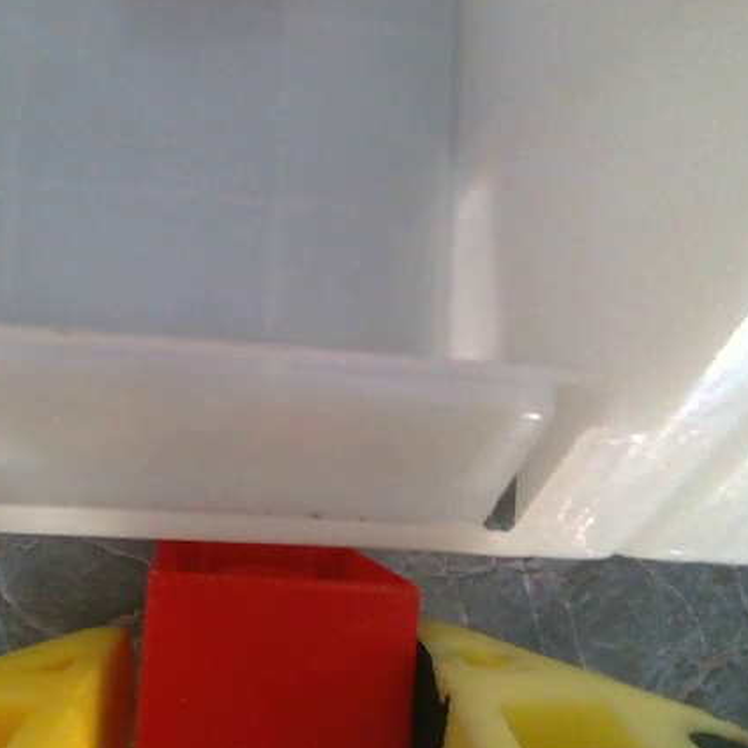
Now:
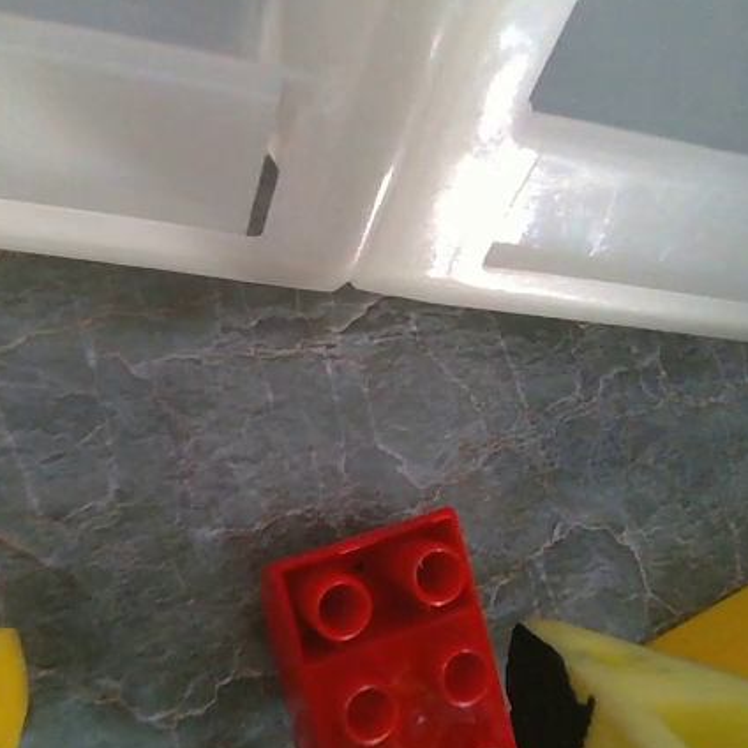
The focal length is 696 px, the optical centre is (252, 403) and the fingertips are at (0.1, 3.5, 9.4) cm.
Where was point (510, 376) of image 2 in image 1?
[732, 579]
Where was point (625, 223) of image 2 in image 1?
out of view
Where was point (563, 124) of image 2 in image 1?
out of view
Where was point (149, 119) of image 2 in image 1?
[396, 436]
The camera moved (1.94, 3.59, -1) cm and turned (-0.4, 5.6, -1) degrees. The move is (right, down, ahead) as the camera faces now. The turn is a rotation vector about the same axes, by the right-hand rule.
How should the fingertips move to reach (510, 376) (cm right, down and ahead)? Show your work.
In image 1: (732, 579)
Lens distortion: small
Without the rotation = (732, 579) rotated by (0.4, -5.6, 1) degrees = (634, 571)
Disparity in y = 571 - 376 = 195 px
Pixels from centre = 571 - 403 = 168 px
Depth = (focal length * move down - pixels from centre * move ahead) / disparity = (696 * 3.59 - 168 * (-1)) / 195 = (2498.64 - (-168)) / 195 = 2666.64 / 195 = 13.7 cm
Right of the camera = (x - centre x) * depth / focal length = (510 - 252) * 13.7 / 696 = 5.1 cm
Down from the camera = (y - centre y) * depth / focal length = (376 - 403) * 13.7 / 696 = -0.5 cm
Offset = (right, down, depth) - fingertips = (5.1, -0.5, 13.7) - (0.1, 3.5, 9.4) = (5.0, -4.0, 4.3) cm
Between the fingers? no
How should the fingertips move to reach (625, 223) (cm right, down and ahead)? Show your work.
In image 1: out of view, so can't triangulate
Depth by eye: about 9.6 cm
Right of the camera = (x - centre x) * depth / focal length = (625 - 252) * 9.6 / 696 = 5.1 cm
Down from the camera = (y - centre y) * depth / focal length = (223 - 403) * 9.6 / 696 = -2.5 cm
Offset = (right, down, depth) - fingertips = (5.1, -2.5, 9.6) - (0.1, 3.5, 9.4) = (5.0, -6.0, 0.2) cm
Between the fingers? no
